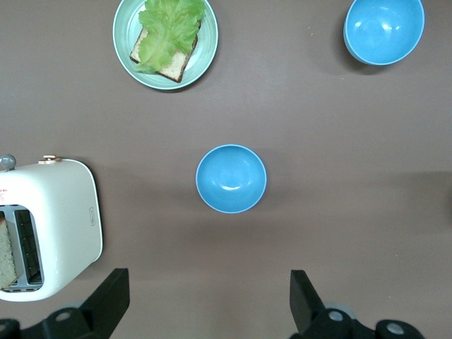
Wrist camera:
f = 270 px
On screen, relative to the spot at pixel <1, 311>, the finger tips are higher.
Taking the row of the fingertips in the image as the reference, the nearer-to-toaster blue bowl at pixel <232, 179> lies above it.
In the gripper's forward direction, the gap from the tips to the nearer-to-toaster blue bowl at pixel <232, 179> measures 40 cm.
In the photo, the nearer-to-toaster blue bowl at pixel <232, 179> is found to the right of the gripper.
